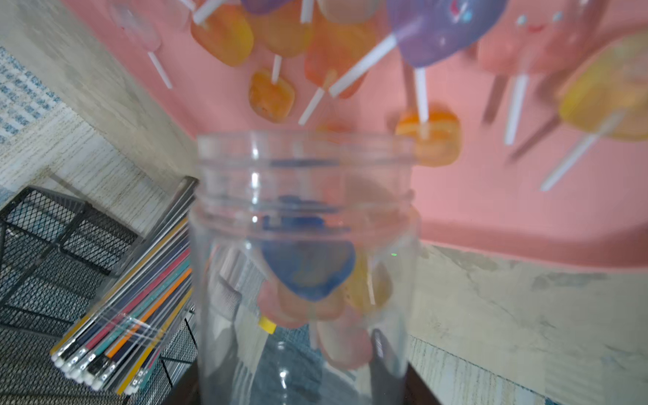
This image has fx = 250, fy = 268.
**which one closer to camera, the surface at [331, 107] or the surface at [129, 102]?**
The surface at [331, 107]

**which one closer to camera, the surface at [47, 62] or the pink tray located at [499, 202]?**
The pink tray located at [499, 202]

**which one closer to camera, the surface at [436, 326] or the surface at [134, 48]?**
The surface at [134, 48]

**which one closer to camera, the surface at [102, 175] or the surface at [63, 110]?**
The surface at [63, 110]

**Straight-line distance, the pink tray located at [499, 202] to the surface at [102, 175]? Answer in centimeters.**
Roughly 45.0 centimetres

